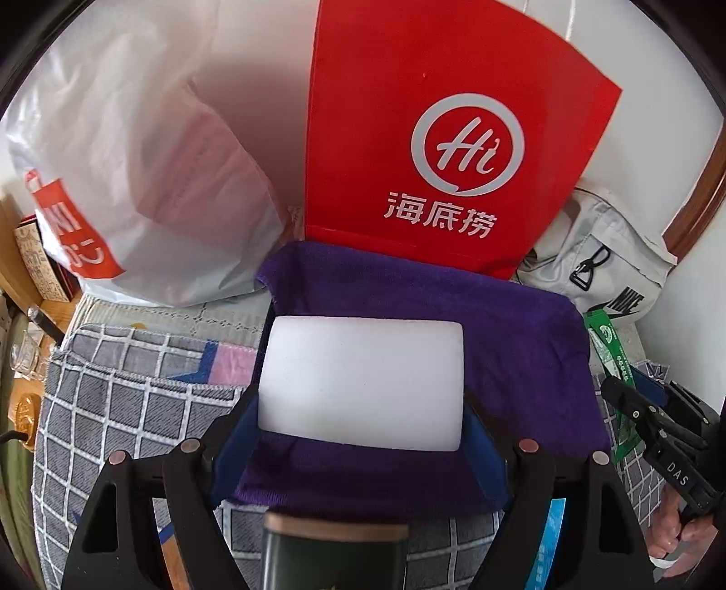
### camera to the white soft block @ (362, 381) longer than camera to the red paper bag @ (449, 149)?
no

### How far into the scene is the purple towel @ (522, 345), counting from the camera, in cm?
26.6 centimeters

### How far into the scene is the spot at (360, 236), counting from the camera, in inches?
9.5 inches

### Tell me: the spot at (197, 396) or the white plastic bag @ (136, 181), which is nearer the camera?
the white plastic bag @ (136, 181)

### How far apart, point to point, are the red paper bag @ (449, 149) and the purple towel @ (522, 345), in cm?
21.4 centimeters

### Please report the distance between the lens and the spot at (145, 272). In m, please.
0.154 meters

